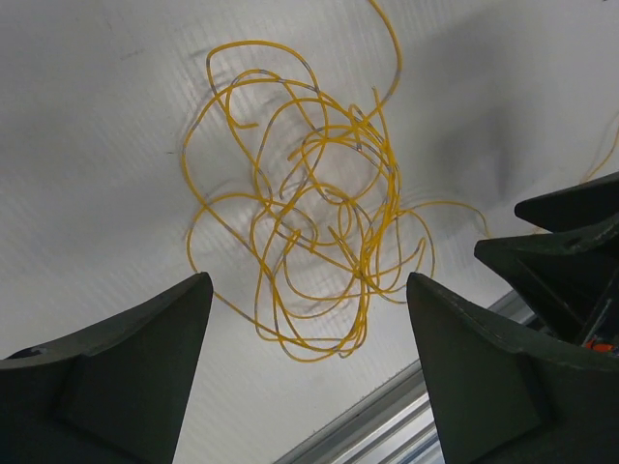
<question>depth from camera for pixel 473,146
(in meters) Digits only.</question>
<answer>0.240</answer>
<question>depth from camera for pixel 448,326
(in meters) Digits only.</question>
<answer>0.103</answer>
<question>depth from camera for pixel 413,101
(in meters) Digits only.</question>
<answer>0.214</answer>
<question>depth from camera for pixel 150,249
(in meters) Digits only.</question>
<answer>0.190</answer>
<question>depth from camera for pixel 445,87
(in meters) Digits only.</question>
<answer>0.218</answer>
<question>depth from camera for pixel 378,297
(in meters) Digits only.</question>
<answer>0.254</answer>
